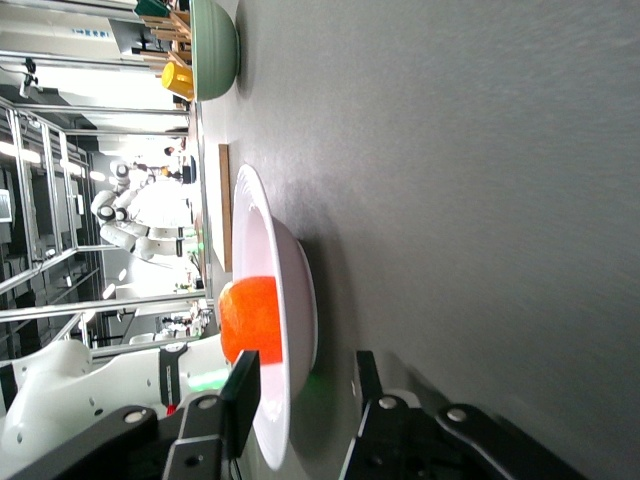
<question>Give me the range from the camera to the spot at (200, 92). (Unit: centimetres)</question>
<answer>50.1 cm</answer>
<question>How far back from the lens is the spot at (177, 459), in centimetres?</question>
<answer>8.6 cm</answer>
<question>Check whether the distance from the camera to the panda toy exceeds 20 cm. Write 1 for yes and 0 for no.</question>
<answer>panda toy not visible</answer>
